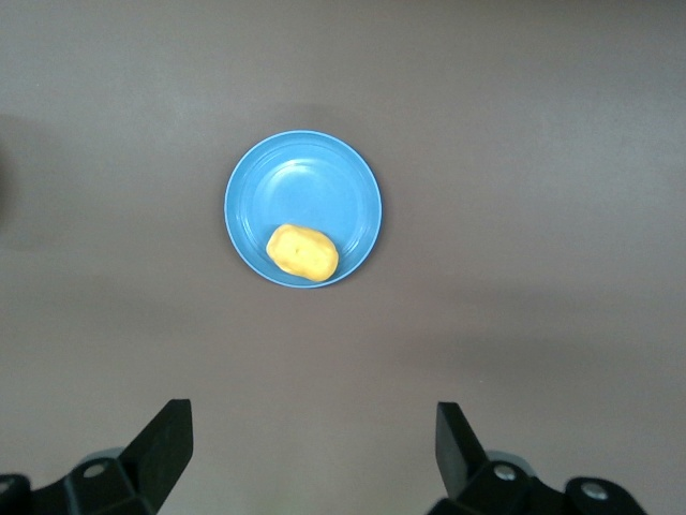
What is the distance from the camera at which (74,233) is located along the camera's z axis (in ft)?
1.836

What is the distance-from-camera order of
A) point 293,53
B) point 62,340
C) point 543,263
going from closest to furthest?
point 293,53 → point 543,263 → point 62,340

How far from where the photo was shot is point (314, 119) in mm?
526

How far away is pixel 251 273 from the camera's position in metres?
0.563

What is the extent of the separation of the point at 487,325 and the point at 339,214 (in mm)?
253

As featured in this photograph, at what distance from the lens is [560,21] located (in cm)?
49.9

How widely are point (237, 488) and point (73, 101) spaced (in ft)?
1.933

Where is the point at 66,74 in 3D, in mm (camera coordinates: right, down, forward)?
(-355, -235, 523)

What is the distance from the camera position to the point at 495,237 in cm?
54.7

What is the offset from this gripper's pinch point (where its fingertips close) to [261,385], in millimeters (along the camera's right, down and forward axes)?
(-110, 121, 429)

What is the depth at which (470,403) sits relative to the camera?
589 mm

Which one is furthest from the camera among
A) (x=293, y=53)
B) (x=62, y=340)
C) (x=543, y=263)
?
(x=62, y=340)

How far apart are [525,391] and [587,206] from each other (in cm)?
26.6

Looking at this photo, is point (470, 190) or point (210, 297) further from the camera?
point (210, 297)

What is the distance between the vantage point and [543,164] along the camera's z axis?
52.9 cm

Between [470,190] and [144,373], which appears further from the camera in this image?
[144,373]

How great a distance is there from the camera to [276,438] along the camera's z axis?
1.992ft

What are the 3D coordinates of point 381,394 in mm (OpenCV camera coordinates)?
(50, 192, 590)

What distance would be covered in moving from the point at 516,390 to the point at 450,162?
0.331 meters

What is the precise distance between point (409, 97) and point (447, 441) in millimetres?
470

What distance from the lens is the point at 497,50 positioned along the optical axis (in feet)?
1.662

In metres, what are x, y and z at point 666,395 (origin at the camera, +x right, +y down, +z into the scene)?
(0.451, 0.192, 0.579)

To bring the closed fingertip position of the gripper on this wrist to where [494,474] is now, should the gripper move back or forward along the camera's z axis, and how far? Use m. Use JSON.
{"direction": "back", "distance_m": 0.060}

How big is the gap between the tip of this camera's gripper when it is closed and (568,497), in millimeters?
92

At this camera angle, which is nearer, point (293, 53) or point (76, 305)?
point (293, 53)

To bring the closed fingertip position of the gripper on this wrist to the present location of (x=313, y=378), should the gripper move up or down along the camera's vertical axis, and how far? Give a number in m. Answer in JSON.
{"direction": "down", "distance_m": 0.109}

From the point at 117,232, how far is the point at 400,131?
40.0 cm
